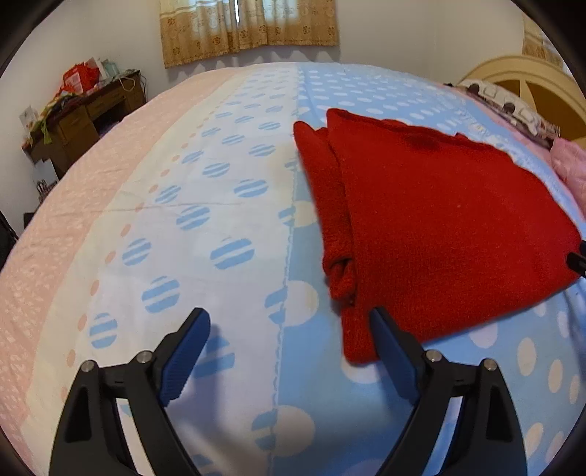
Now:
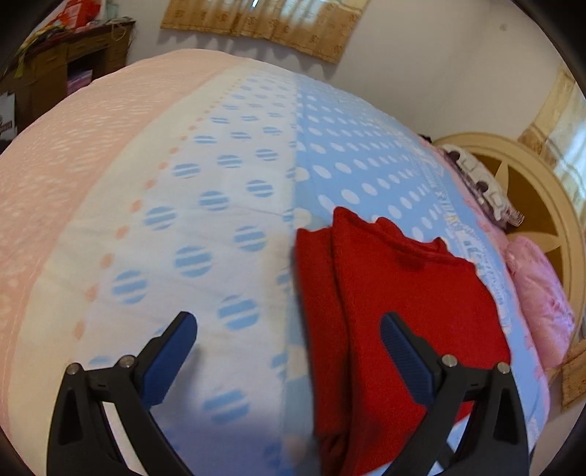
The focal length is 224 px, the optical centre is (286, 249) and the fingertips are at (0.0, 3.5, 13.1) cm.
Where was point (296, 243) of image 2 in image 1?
[297, 143]
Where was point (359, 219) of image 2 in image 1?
[353, 115]
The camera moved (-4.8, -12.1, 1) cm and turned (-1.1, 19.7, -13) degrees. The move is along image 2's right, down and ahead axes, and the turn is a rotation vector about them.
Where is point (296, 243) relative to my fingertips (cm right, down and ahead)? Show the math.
Match in image 1: (297, 143)
Lens distortion: too large to triangulate
Estimated depth: about 20.4 cm
Right of the camera = (x - centre x) * depth / focal length = (296 - 286) * 20.4 / 224 = 0.9 cm
Down from the camera = (y - centre y) * depth / focal length = (243 - 249) * 20.4 / 224 = -0.5 cm
From the fingertips = (right, down, depth) - fingertips = (0.9, -0.5, 20.4) - (0.0, 3.5, 13.1) = (0.9, -4.0, 7.3) cm
Would the fingertips close on that exact spot? no
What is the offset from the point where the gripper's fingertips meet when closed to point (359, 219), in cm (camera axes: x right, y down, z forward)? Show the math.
Match in image 1: (353, 115)
Lens distortion: too large to triangulate
Estimated depth: about 23.4 cm
Right of the camera: about 8.0 cm
Down from the camera: about -3.2 cm
From the fingertips = (right, down, depth) - fingertips = (8.0, -3.2, 23.4) - (0.0, 3.5, 13.1) = (8.0, -6.7, 10.3) cm
Would the fingertips close on that exact spot? no
